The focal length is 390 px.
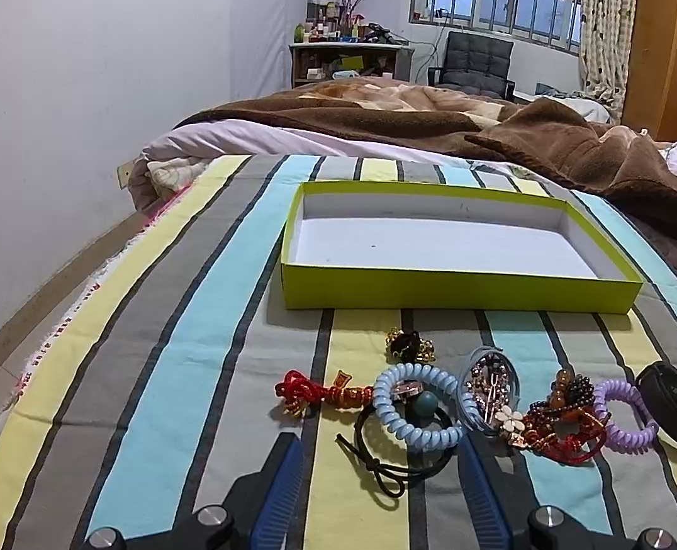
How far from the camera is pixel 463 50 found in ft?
7.27

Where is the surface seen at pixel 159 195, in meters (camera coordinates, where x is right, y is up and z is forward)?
(-0.373, 0.177, 0.740)

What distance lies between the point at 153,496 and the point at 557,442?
0.20m

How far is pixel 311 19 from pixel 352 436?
2.90 m

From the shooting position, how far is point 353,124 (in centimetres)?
81.6

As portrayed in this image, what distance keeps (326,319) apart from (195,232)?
0.18m

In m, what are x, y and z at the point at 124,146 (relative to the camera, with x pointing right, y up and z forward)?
(-0.834, 0.531, 1.291)

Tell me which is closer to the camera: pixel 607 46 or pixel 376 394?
pixel 376 394

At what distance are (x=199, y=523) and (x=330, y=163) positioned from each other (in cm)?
47.4

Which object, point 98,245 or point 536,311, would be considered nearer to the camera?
point 536,311

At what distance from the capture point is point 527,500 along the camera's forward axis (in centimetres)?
7.1

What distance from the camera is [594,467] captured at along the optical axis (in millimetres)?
148

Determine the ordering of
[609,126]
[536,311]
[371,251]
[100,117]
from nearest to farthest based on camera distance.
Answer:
[536,311] < [371,251] < [609,126] < [100,117]

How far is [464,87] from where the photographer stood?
2.23 m

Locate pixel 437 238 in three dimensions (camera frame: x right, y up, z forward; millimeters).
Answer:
(86, 34, 334)

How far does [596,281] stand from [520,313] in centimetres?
6.6

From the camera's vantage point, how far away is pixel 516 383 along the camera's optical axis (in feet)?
0.64

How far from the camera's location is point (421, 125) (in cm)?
83.0

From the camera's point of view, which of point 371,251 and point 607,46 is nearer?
point 371,251

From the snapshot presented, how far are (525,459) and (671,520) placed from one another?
0.10m

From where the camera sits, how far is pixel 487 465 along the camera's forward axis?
0.09 metres

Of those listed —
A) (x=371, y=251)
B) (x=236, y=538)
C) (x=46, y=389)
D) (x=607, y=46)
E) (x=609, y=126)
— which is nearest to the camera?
(x=236, y=538)

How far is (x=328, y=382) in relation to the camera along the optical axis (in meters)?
0.20
